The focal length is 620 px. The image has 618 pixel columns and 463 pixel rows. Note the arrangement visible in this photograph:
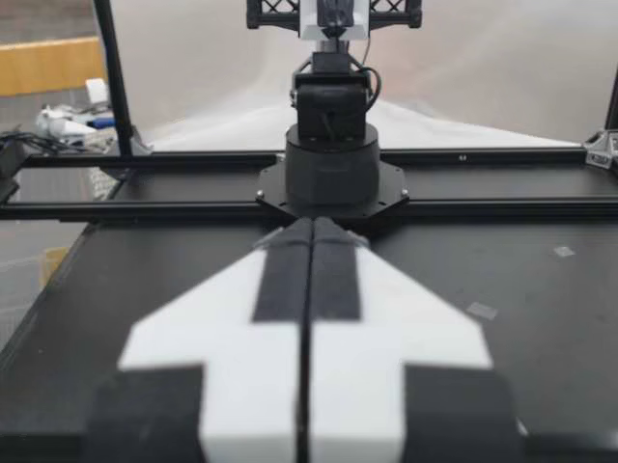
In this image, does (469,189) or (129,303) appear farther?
(469,189)

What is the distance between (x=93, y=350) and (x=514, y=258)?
47.0 centimetres

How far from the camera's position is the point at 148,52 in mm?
945

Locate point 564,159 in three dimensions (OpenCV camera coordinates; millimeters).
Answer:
(396, -124, 942)

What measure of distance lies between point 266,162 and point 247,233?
22.0 centimetres

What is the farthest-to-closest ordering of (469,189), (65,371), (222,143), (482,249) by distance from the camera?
(222,143)
(469,189)
(482,249)
(65,371)

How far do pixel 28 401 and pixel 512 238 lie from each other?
0.559m

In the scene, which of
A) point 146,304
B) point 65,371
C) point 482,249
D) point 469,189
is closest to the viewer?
point 65,371

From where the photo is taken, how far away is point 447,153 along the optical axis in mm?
936

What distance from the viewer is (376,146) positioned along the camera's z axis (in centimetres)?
75.3

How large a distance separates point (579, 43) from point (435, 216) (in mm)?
376

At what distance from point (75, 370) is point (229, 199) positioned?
364 mm

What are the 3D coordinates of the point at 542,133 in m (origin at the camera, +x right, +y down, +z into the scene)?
(0.386, -0.175, 1.004)

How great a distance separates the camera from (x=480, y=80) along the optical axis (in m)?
1.020

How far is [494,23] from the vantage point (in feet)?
3.182

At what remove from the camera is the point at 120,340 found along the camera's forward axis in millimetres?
594

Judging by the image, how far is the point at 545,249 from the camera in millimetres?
731

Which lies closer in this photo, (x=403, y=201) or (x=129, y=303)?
(x=129, y=303)

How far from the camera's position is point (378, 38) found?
1.065 metres

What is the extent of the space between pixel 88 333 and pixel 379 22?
434 mm

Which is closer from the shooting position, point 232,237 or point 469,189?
point 232,237

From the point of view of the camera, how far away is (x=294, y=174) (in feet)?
2.497

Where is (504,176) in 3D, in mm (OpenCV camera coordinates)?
(291, -94, 901)
